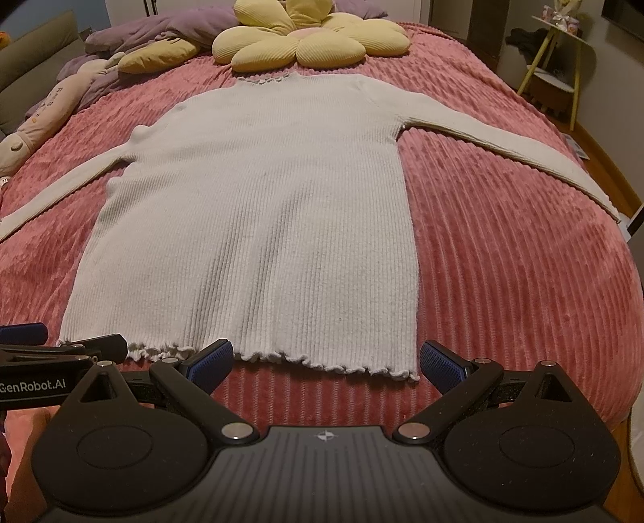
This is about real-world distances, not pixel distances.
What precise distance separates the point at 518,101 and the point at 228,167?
0.574m

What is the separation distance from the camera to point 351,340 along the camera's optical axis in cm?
22.6

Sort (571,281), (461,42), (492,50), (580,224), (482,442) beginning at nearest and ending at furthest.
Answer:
(482,442)
(571,281)
(580,224)
(492,50)
(461,42)

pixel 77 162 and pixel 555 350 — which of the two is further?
pixel 77 162

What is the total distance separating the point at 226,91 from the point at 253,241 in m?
0.406

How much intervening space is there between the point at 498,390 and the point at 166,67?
1.084 metres

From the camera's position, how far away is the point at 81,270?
0.864 feet

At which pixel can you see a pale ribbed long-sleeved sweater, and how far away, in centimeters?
(262, 217), 28.9 centimeters

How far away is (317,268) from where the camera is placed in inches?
10.06

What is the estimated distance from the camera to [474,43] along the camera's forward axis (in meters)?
2.510

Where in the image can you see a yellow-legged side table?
(576,82)

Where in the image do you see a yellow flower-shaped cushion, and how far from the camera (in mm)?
[305,44], 536 mm

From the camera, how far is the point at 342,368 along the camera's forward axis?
21.8 cm

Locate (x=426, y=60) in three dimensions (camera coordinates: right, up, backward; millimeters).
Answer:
(240, 502, -554)

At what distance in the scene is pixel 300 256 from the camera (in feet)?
0.861

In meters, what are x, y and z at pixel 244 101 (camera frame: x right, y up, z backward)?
(-0.142, 0.301, -0.456)

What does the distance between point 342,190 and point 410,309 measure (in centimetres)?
14.3

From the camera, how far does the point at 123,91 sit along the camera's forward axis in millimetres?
676

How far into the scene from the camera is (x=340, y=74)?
0.484 m

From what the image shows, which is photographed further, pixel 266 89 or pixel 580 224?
pixel 266 89
